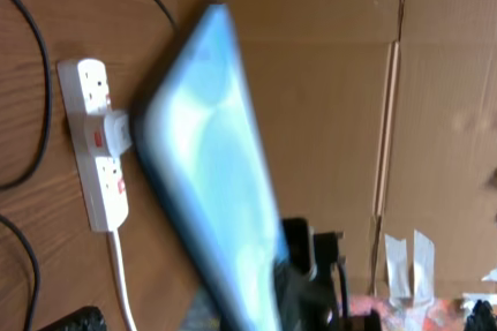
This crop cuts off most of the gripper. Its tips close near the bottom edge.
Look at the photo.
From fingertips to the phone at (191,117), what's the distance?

Around 5.6 cm, I'd say.

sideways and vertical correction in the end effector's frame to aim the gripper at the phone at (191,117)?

Shift 2.1 cm to the left and 5.1 cm up.

